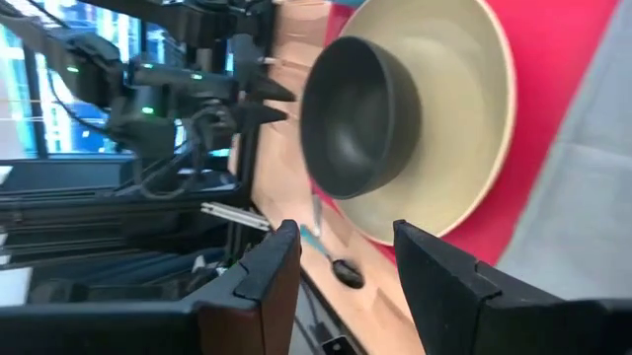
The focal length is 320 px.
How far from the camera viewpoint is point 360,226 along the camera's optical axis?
35.3cm

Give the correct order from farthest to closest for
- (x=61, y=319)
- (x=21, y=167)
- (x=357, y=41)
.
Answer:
(x=21, y=167) → (x=357, y=41) → (x=61, y=319)

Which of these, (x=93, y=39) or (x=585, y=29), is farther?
(x=93, y=39)

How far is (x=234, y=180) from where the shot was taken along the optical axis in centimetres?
76.6

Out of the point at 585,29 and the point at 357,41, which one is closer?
the point at 585,29

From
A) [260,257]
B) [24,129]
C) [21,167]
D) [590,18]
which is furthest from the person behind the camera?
[24,129]

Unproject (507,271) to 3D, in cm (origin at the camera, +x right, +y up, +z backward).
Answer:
(13.9, -7.1, -23.9)

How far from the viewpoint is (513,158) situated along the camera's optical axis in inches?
9.59

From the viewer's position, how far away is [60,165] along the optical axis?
2634 millimetres

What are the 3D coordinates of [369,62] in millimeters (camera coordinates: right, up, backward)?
(44, 105, -293)

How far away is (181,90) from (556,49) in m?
0.383

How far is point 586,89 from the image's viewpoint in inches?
7.93

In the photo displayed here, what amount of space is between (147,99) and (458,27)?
0.337 meters

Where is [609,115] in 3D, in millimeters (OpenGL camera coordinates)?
(173, 37, -191)

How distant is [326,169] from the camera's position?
34.2cm

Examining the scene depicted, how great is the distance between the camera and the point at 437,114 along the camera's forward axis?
0.295 m

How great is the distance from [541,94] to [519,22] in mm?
58

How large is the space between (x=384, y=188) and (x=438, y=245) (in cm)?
27.1

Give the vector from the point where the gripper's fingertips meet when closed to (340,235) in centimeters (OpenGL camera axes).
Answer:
(1.5, -6.2, -33.9)

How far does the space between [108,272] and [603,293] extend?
3165 mm

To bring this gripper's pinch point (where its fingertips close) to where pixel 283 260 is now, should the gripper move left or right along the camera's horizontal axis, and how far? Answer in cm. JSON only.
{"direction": "left", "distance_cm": 2.0}

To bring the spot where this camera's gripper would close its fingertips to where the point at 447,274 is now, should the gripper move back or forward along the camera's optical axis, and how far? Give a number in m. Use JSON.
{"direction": "back", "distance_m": 0.039}

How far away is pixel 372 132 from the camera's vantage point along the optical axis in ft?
1.091

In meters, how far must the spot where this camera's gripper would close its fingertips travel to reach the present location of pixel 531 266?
0.184

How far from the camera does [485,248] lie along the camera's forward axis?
265mm

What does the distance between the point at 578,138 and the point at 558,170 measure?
0.023 metres

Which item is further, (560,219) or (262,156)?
(262,156)
